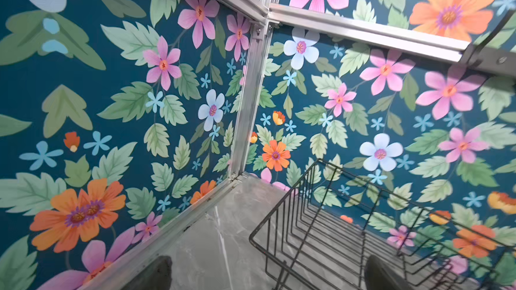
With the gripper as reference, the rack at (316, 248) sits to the right.
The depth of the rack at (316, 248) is 399 mm.
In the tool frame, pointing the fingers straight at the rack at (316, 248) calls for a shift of 100 mm to the right and 250 mm down.
